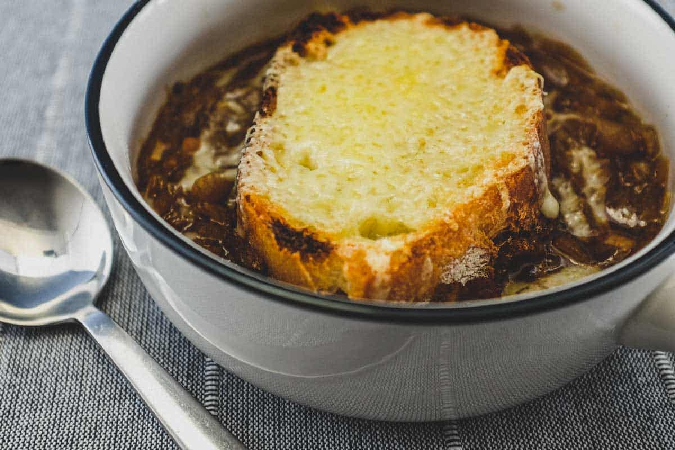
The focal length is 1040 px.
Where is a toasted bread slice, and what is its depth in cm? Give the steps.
Location: (391, 155)
Edge pixels: (239, 228), (542, 82)
Apparent span = sqrt((542 - 239)**2 + (228 - 82)**2) = 336 px
True span ~ 7.6 cm
Depth = focal length * true span / apparent span = 1040 * 7.6 / 336 = 23.5 cm
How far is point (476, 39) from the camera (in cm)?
26.7
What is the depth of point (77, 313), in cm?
25.2
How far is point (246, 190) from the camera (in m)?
0.227
